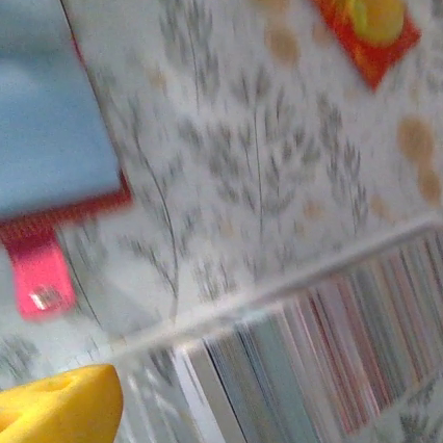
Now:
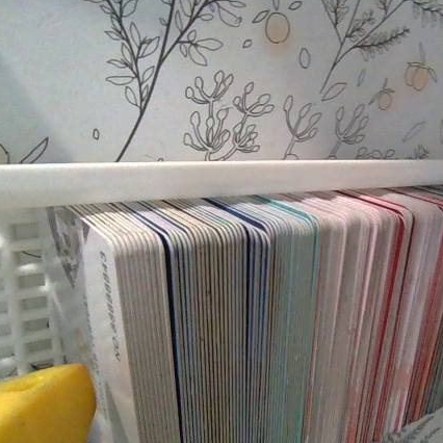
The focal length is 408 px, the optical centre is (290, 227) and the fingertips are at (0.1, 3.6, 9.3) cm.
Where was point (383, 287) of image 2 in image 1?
[318, 331]
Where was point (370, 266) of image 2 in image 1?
[305, 324]
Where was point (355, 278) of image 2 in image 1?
[299, 332]
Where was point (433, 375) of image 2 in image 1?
[383, 369]
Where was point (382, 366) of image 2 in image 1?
[342, 373]
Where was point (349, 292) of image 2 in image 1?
[300, 341]
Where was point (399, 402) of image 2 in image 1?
[368, 392]
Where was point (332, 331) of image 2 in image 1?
[300, 362]
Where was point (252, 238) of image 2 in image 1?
[240, 331]
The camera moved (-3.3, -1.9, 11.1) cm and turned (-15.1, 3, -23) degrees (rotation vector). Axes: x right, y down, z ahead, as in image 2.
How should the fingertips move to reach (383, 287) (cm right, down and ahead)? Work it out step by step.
Match in image 1: (318, 331)
Lens distortion: small
With the camera's turn undone = (318, 331) rotated by (15.1, -3, 23) degrees = (276, 222)
Parallax in x = 276 - 383 = -107 px
Pixels from centre = 276 - 290 = -14 px
Depth = (focal length * move right - pixels from centre * move ahead) / parallax = (408 * (-3.3) - (-14) * 11.1) / (-107) = (-1346.4 - (-155.4)) / (-107) = -1191 / (-107) = 11.1 cm
Right of the camera = (x - centre x) * depth / focal length = (383 - 290) * 11.1 / 408 = 2.5 cm
Down from the camera = (y - centre y) * depth / focal length = (287 - 227) * 11.1 / 408 = 1.6 cm
Offset = (right, down, depth) - fingertips = (2.5, 1.6, 11.1) - (0.1, 3.6, 9.3) = (2.4, -2.0, 1.8) cm
Between the fingers? no
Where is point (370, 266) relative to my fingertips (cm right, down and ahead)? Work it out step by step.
Match in image 1: (305, 324)
Lens distortion: small
With the camera's turn undone = (305, 324) rotated by (15.1, -3, 23) degrees = (267, 212)
Parallax in x = 267 - 370 = -103 px
Pixels from centre = 267 - 290 = -23 px
Depth = (focal length * move right - pixels from centre * move ahead) / parallax = (408 * (-3.3) - (-23) * 11.1) / (-103) = (-1346.4 - (-255.3)) / (-103) = -1091.1 / (-103) = 10.6 cm
Right of the camera = (x - centre x) * depth / focal length = (370 - 290) * 10.6 / 408 = 2.1 cm
Down from the camera = (y - centre y) * depth / focal length = (266 - 227) * 10.6 / 408 = 1.0 cm
Offset = (right, down, depth) - fingertips = (2.1, 1.0, 10.6) - (0.1, 3.6, 9.3) = (2.0, -2.6, 1.3) cm
Between the fingers? no
